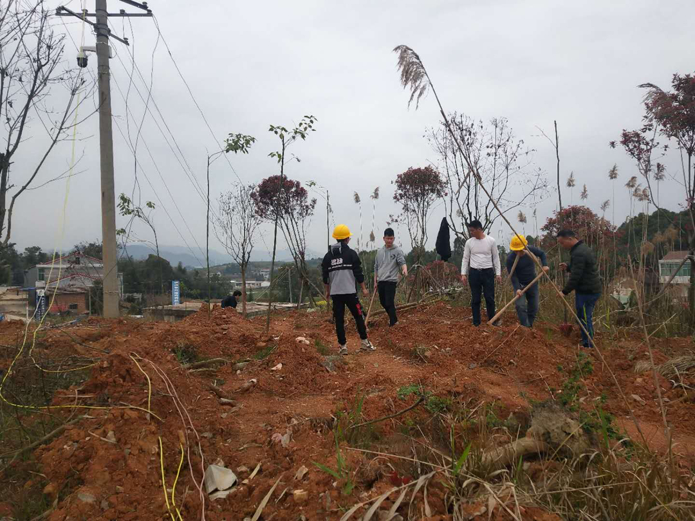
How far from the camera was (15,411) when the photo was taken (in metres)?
3.22

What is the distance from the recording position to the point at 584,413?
2625 mm

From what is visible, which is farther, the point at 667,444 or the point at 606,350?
the point at 606,350

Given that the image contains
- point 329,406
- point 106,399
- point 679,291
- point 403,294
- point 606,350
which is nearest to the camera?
point 106,399

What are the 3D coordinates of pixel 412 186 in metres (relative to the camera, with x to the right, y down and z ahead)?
(1.52, -1.74, 10.15)

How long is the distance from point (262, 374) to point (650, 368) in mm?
3923

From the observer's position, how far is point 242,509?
225 centimetres

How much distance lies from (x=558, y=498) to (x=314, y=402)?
90.5 inches

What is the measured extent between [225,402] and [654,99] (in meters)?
5.72

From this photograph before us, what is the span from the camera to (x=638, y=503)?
6.12 feet

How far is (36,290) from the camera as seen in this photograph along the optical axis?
41.4ft

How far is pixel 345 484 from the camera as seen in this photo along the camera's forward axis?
219 centimetres

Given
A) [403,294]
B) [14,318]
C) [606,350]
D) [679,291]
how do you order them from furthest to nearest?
[403,294] > [14,318] > [679,291] > [606,350]

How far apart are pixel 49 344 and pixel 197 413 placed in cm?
251

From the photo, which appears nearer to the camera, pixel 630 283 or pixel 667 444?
pixel 667 444

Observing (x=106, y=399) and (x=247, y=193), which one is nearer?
(x=106, y=399)

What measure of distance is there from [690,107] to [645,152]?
2.29 feet

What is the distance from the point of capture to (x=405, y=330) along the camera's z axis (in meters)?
6.84

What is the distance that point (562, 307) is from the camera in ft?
23.2

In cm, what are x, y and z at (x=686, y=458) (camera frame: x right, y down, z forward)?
(201, 118, 257)

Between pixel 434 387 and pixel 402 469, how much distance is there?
154 cm

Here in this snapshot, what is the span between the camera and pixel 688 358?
13.6 feet

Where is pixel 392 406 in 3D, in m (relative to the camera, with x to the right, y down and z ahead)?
(0.36, 1.16, 3.44)
